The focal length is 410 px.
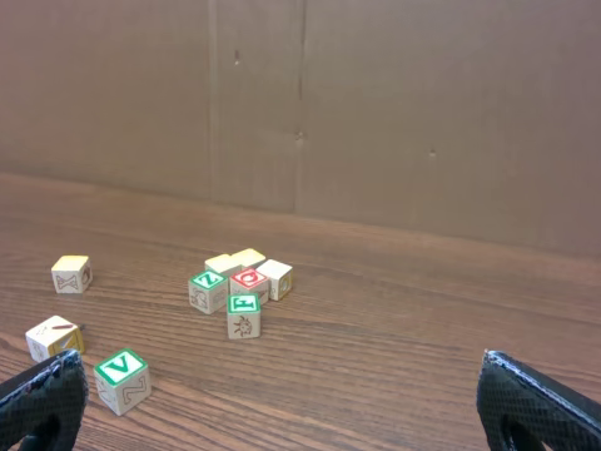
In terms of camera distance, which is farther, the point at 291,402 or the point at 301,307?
the point at 301,307

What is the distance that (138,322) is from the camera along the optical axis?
0.393m

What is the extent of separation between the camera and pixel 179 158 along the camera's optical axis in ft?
2.227

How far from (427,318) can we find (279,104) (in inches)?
14.26

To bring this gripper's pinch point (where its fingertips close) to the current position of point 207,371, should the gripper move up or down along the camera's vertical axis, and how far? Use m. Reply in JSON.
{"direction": "down", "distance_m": 0.090}

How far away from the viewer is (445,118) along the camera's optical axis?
1.802 feet

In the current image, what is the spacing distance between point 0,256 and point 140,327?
25.4 centimetres

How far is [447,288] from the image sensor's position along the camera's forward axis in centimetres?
48.5

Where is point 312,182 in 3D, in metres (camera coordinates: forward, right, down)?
(0.633, 0.018, -0.067)

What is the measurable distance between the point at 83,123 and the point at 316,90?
0.431 metres

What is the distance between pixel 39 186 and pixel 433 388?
28.96 inches

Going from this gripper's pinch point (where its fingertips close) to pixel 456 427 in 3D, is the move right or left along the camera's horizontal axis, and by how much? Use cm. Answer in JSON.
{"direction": "right", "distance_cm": 12.1}

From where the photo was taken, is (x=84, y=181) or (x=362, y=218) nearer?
(x=362, y=218)

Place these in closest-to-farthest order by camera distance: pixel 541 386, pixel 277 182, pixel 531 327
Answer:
pixel 541 386, pixel 531 327, pixel 277 182

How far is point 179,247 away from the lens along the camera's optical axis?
1.765 feet

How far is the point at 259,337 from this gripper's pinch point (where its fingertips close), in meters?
0.301

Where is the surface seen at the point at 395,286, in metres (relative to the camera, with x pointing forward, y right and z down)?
(0.483, 0.110, 0.071)

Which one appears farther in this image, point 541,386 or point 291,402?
point 291,402

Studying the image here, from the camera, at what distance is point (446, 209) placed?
0.596 m

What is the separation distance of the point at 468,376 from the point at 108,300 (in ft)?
1.184

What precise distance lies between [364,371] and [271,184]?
36.9 centimetres

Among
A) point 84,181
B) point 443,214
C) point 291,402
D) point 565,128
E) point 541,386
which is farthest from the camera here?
point 84,181

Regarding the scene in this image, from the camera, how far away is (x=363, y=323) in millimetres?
415

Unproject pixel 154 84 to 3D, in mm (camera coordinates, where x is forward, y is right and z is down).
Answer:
(639, -235, -227)

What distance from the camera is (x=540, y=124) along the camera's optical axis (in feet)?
1.716

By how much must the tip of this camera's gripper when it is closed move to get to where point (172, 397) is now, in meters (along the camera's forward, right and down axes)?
(0.220, -0.096, 0.101)

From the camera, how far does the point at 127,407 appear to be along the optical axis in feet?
0.982
